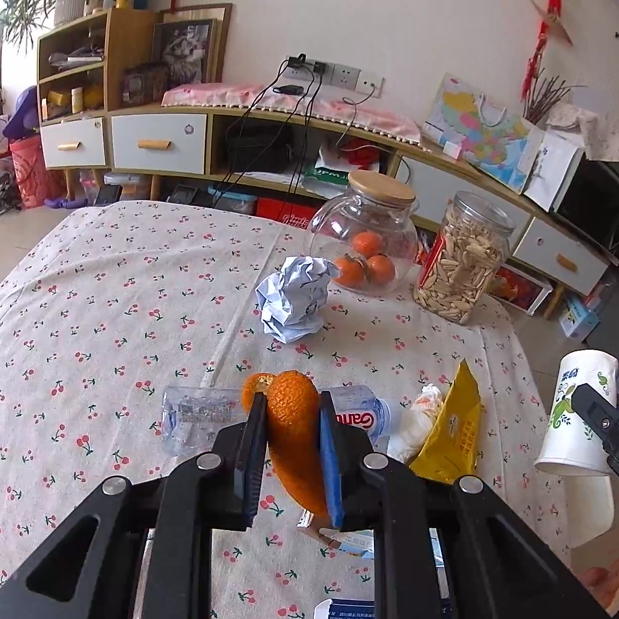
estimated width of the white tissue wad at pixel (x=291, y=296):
2.7 inches
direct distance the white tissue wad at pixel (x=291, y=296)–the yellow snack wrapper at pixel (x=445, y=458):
7.8 inches
